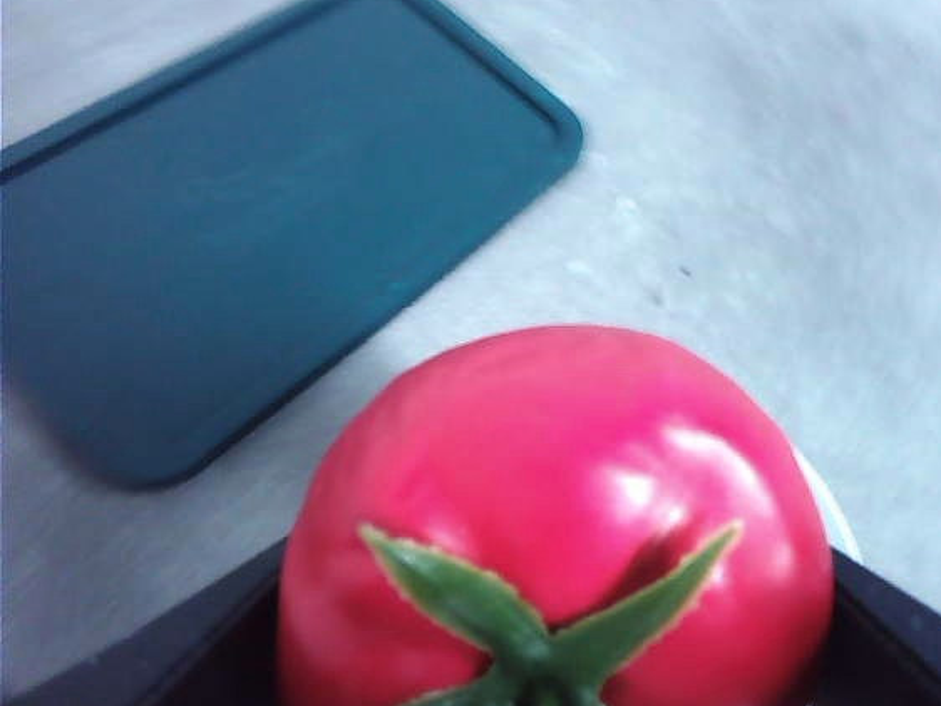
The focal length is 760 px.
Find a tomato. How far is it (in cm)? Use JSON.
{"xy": [566, 459], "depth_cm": 8.9}
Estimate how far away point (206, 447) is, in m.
0.286
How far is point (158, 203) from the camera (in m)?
0.330
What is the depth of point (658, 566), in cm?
8.9
